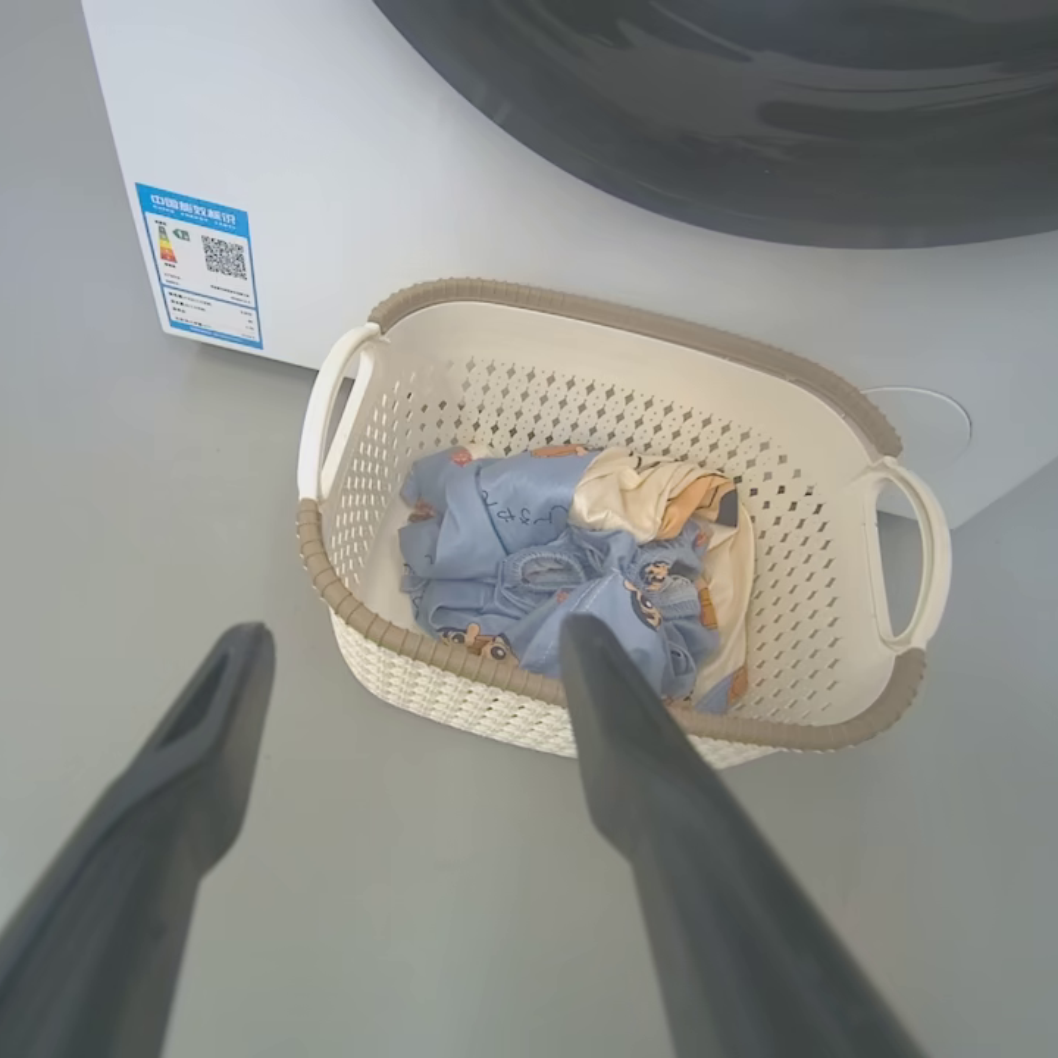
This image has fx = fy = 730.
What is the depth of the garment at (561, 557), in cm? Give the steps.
Physical size ≈ 20.3 cm
Edge pixels: (409, 524), (746, 597)
Size in pixels = √((746 − 409)² + (597 − 524)²) = 345 px
Depth = focal length × physical size / size in pixels = 730 × 20.3 / 345 = 43.0 cm
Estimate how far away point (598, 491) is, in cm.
38.8
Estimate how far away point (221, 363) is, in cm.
51.6
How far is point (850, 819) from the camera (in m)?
0.402
